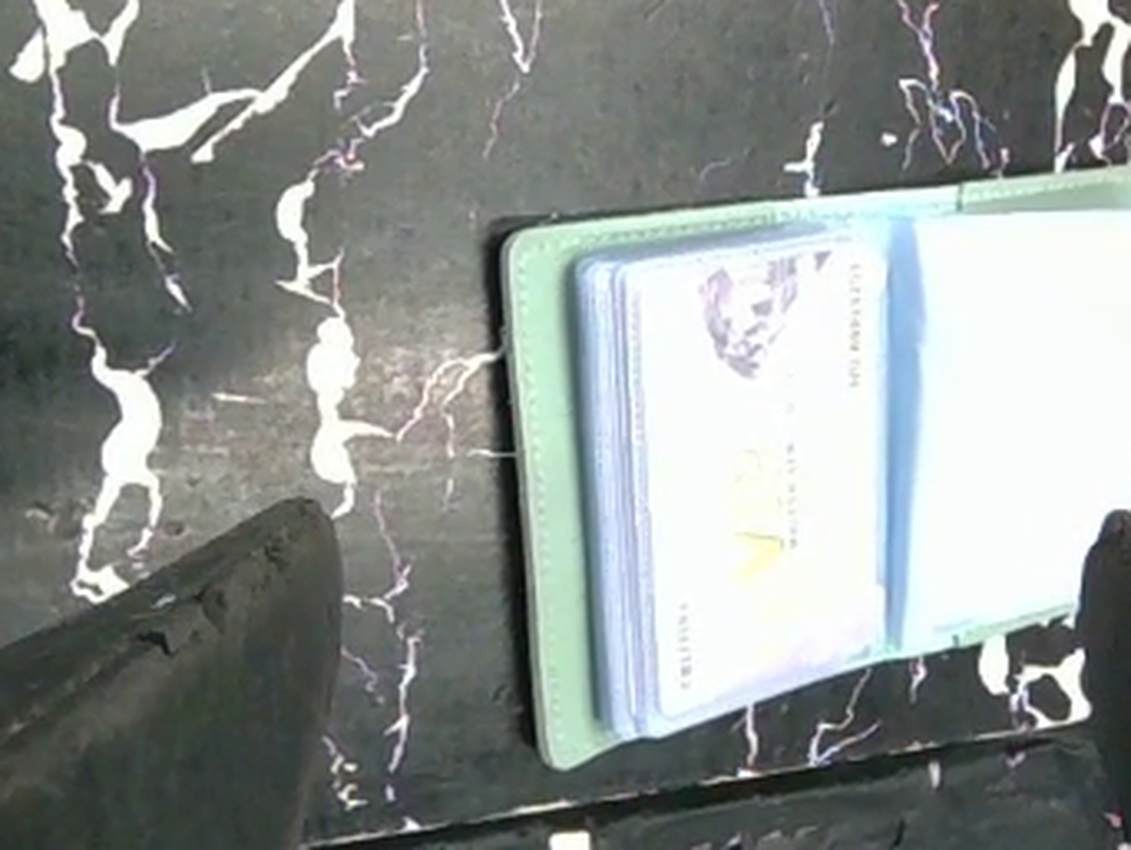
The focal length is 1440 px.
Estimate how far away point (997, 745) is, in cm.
35.0
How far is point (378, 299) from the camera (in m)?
0.247
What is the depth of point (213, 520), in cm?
24.0
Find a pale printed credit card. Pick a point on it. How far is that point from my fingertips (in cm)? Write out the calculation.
Where the fingertips would meet: pixel (705, 541), depth ≈ 14.9 cm
Pale printed credit card: pixel (758, 382), depth ≈ 27.2 cm
Forward = object depth - fingertip depth = 27.2 - 14.9 = 12.3 cm
Right of the fingertips ≈ 0.8 cm
Down from the fingertips ≈ -1.6 cm
Distance = sqrt(forward^2 + right^2 + down^2) = sqrt(12.3^2 + 0.8^2 + (-1.6)^2) = 12.4 cm
